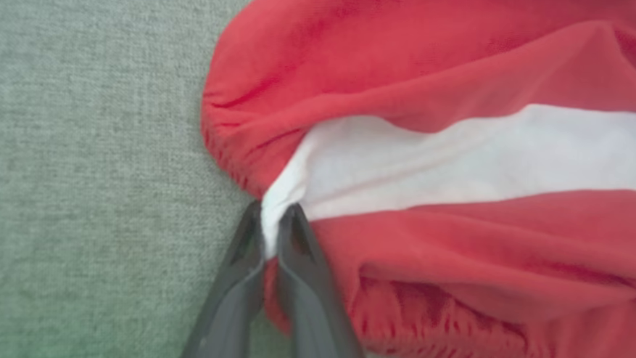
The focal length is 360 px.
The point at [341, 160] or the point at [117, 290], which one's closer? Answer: The point at [117, 290].
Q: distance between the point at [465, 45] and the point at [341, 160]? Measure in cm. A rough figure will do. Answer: Straight line: 6 centimeters.
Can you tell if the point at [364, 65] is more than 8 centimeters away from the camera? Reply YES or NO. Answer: YES
